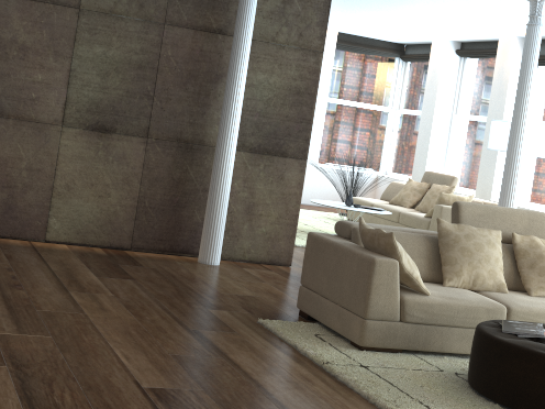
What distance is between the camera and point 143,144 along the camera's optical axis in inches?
332

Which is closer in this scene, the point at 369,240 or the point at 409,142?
the point at 369,240

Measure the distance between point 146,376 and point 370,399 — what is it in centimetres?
112

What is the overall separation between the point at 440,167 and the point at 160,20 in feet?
26.9

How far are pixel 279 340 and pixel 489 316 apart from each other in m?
1.35

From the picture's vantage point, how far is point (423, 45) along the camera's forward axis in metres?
16.5

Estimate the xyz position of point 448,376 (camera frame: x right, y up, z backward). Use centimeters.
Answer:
(100, -97, -570)

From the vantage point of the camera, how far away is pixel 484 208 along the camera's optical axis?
704 cm

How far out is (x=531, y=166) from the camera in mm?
13634

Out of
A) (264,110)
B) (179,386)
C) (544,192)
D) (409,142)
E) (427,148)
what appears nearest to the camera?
(179,386)

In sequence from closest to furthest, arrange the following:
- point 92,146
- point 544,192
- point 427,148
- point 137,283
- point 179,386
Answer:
point 179,386 < point 137,283 < point 92,146 < point 544,192 < point 427,148

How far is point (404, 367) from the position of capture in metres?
5.75

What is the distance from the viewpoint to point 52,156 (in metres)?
8.16

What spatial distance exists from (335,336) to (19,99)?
137 inches

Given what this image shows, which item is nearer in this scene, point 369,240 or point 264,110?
point 369,240

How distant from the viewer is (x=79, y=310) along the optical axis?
5.91m

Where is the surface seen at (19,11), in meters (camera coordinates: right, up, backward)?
(-2.10, 1.59, -7.89)

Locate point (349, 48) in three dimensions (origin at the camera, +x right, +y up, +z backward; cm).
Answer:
(133, 268, -1669)

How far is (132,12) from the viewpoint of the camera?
824cm

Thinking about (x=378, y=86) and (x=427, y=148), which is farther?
(x=378, y=86)

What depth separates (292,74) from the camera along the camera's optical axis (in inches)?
349

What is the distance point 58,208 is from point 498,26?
282 inches

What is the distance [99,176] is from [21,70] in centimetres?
112
